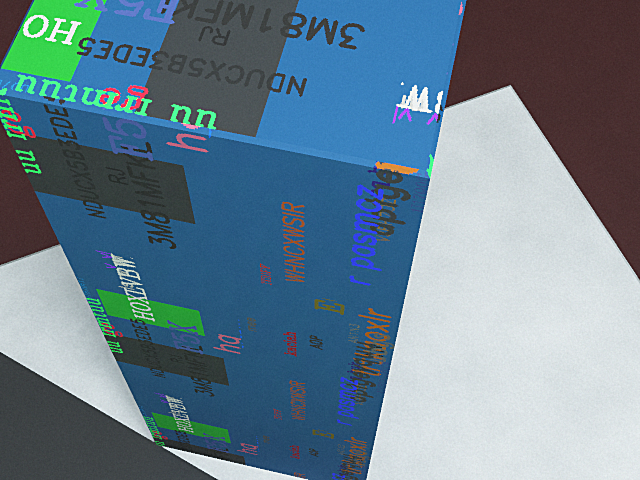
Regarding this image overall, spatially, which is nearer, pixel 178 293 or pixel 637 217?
pixel 178 293

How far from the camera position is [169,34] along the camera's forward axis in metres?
0.159

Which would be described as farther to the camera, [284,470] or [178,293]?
[284,470]

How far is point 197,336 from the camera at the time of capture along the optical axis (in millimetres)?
228

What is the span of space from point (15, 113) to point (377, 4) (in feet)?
0.210

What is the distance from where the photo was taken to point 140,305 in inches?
8.62

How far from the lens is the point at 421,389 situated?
0.341 m

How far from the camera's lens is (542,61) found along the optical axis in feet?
4.640

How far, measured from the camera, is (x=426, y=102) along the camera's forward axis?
0.153 meters

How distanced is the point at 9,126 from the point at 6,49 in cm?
134.5

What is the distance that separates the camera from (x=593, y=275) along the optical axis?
36.4 cm

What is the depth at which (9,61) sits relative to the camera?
15.6 cm

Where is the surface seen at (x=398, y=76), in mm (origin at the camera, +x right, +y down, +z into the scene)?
(13, -27, 155)

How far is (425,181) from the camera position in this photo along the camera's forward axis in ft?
0.485

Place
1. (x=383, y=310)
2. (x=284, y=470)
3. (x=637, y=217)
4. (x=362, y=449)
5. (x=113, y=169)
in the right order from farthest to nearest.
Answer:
(x=637, y=217) → (x=284, y=470) → (x=362, y=449) → (x=383, y=310) → (x=113, y=169)

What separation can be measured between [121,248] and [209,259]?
0.064ft

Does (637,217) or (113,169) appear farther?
(637,217)

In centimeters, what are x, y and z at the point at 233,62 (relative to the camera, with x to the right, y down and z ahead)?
(-1.4, -2.9, 15.6)

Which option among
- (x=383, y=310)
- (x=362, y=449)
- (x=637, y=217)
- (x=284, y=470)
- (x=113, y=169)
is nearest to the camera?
(x=113, y=169)

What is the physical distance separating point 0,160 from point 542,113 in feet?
2.539

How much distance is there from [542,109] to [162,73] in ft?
4.185

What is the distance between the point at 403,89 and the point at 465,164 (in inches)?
9.38

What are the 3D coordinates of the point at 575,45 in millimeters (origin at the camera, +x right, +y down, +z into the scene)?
(387, -295, 1430)
